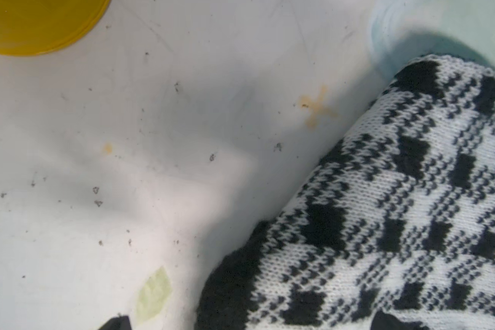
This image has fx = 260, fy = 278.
**Question:** Which way, left or right, should you tell someone standing in front of the camera and facing it to turn so the long black-and-white knitted scarf at (452, 222) is straight ahead?
**Answer:** left

**Question:** If the photo were flipped horizontally, which side would the long black-and-white knitted scarf at (452, 222) be on, right or left?
**Answer:** left

